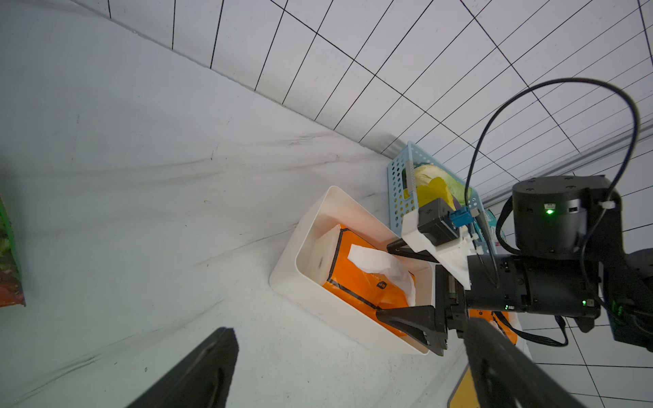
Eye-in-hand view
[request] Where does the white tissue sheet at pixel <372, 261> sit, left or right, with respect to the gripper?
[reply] right
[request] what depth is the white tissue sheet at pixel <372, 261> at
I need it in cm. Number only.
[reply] 29.0
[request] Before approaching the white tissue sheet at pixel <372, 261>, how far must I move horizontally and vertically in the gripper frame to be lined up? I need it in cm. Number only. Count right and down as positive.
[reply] 4.4, 10.2
